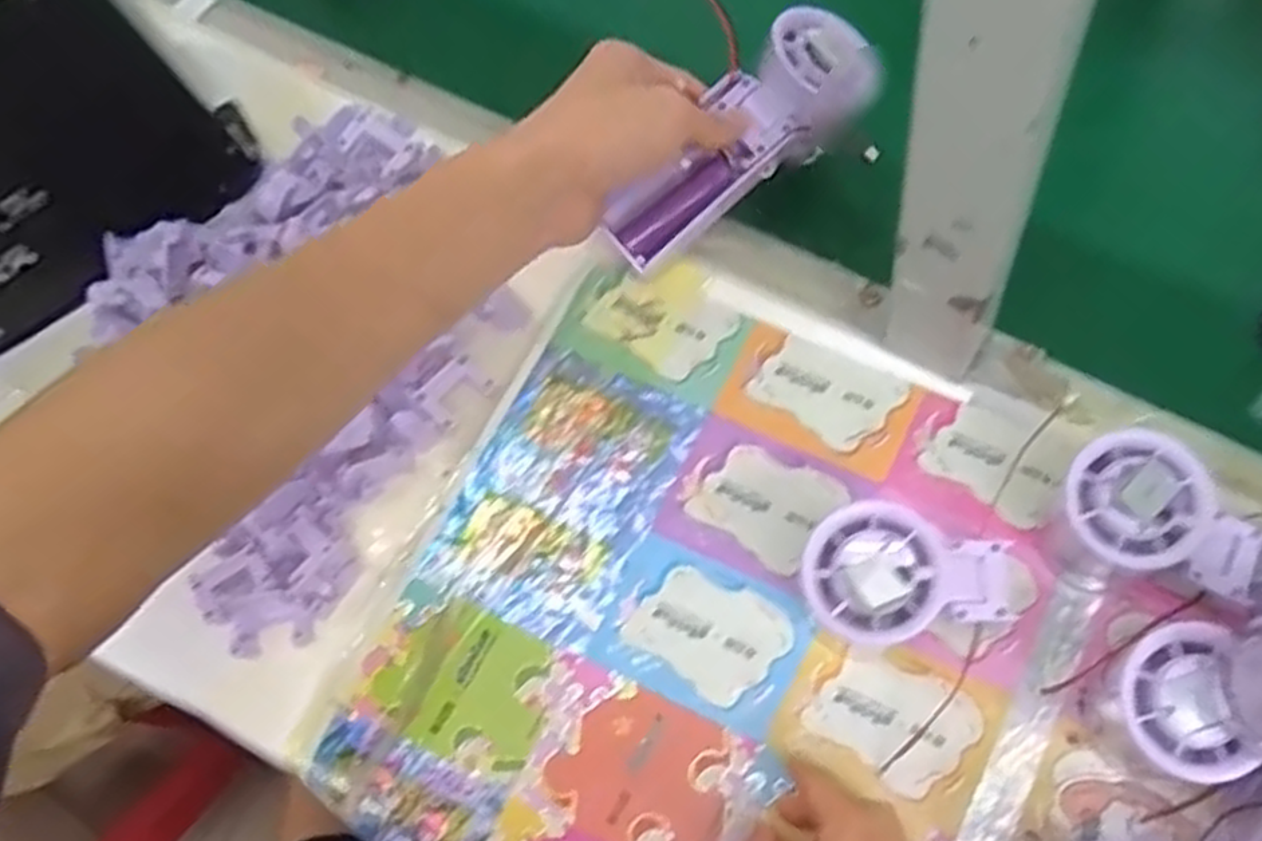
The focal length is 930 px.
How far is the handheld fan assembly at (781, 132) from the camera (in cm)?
46.0
